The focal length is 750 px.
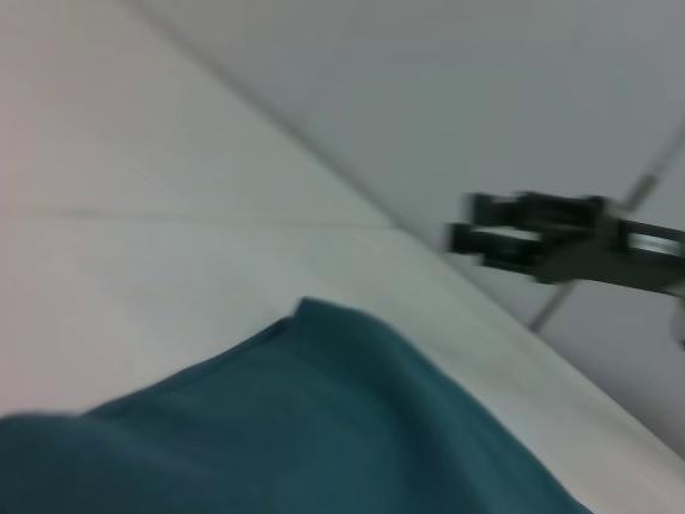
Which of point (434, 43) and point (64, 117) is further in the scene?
point (434, 43)

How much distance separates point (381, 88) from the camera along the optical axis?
2.859 ft

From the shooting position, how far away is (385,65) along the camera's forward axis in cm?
86.7

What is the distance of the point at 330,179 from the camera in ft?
2.823

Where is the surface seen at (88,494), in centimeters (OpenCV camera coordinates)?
(-8.7, 8.2, 25.9)

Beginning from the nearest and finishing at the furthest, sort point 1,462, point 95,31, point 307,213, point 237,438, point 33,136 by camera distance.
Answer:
point 1,462, point 237,438, point 33,136, point 307,213, point 95,31

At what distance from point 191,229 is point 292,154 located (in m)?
0.350

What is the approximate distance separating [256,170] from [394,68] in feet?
0.763

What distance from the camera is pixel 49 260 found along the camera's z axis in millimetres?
394

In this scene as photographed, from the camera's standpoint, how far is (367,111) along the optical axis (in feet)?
2.892

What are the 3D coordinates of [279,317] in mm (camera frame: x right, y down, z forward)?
(-41, 39, 487)

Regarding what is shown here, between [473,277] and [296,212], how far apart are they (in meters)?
0.239

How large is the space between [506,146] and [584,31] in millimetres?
134

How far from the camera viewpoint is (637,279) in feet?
1.623

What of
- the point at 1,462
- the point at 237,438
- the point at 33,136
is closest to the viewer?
the point at 1,462

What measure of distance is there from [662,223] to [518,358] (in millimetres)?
196

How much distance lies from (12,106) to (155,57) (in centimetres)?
36.3

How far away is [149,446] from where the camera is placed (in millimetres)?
307

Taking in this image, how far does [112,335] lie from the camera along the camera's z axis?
367 millimetres

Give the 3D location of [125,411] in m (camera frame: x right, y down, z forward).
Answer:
(-0.093, 0.066, 0.323)

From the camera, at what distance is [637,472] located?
62.5cm

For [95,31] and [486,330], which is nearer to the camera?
[486,330]

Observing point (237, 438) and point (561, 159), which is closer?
point (237, 438)
